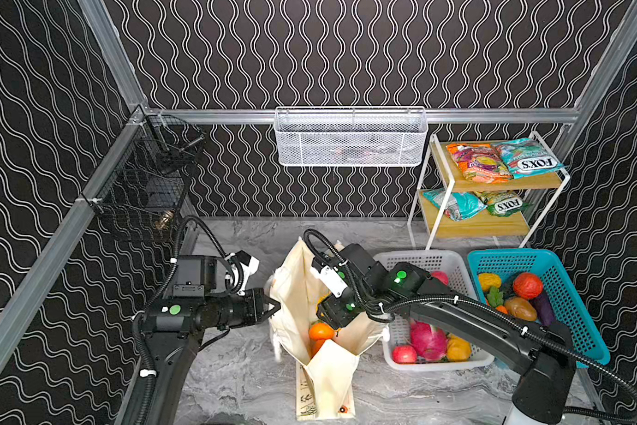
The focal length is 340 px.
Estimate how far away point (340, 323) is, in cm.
67.7
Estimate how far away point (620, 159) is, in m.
0.82
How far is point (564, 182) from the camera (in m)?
0.83
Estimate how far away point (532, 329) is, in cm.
47.4
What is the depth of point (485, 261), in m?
1.02
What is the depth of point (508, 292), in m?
1.01
